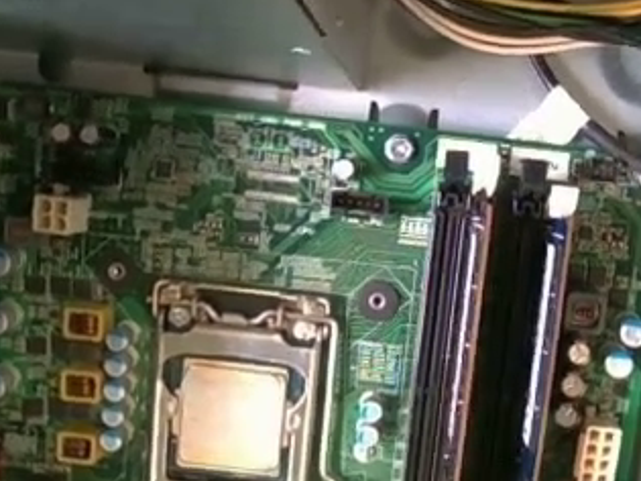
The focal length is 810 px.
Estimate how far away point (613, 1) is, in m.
0.227
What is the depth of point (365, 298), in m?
0.230
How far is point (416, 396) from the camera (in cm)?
22.8
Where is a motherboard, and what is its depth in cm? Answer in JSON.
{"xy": [135, 349], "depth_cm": 23.0}
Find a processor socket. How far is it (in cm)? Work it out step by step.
Position in the image: (247, 355)
Edge pixels: (158, 394), (330, 408)
Size in the image = sqrt((330 - 158)**2 + (408 - 394)**2) = 173 px
Physical size ~ 4.9 cm
Depth = focal length * physical size / size in the image = 810 * 4.9 / 173 = 22.9 cm
